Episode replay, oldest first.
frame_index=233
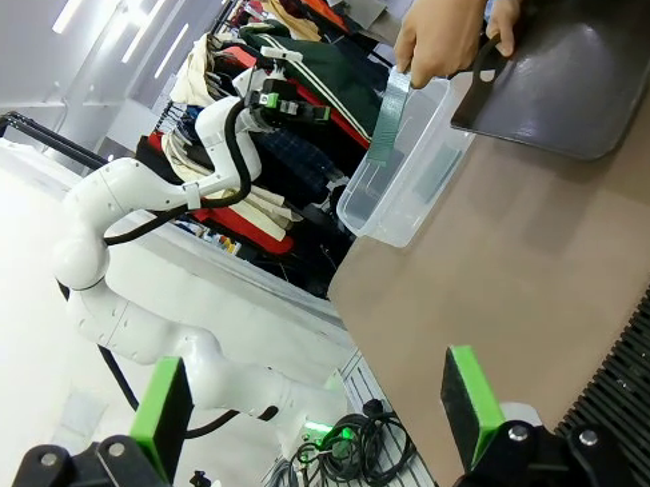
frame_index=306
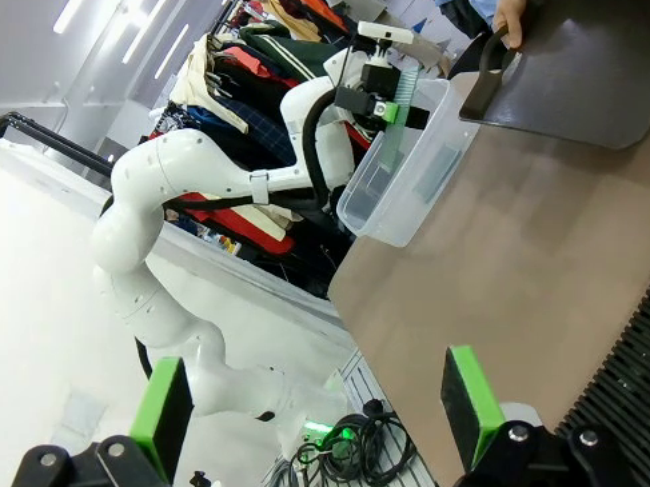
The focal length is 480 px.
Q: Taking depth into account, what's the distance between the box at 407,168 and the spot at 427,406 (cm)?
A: 39.7
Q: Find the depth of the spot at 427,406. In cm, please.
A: 63.0
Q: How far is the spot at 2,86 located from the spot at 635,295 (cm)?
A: 283.7
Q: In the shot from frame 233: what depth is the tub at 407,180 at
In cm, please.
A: 82.6
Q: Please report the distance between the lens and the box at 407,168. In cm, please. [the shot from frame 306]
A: 81.5
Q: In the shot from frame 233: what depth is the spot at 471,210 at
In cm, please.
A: 76.4
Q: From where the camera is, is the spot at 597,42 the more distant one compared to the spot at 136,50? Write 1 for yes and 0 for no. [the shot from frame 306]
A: 0
